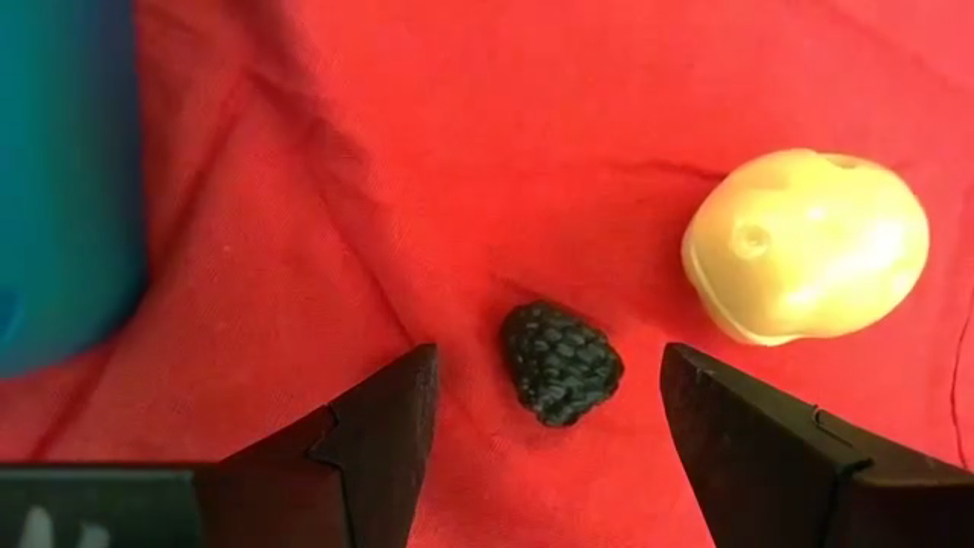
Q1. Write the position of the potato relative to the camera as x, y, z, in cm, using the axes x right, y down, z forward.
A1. [6.6, -0.7, 10.3]

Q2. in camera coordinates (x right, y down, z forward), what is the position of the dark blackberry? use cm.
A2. [1.6, 1.9, 11.3]

